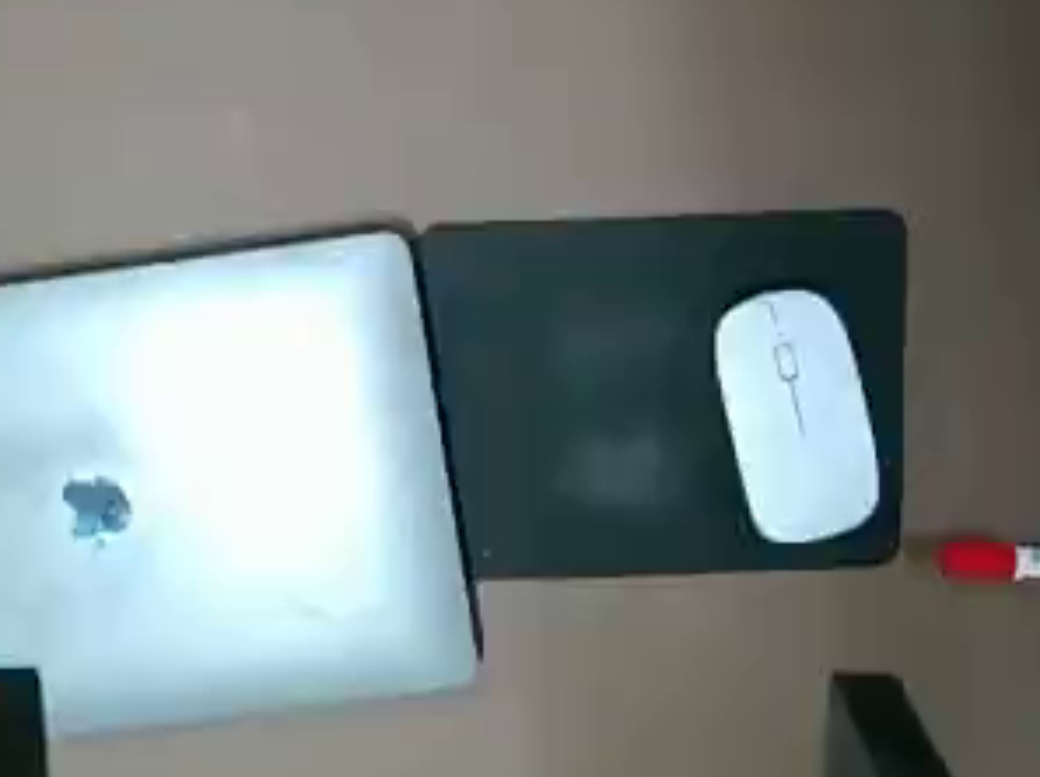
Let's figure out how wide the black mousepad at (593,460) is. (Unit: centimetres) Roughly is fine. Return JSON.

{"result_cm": 20}

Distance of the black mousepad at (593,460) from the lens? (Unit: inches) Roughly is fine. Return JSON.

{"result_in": 24}

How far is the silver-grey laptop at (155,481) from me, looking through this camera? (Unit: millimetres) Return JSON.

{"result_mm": 592}

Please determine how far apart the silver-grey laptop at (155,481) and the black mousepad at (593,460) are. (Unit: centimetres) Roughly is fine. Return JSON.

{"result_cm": 19}

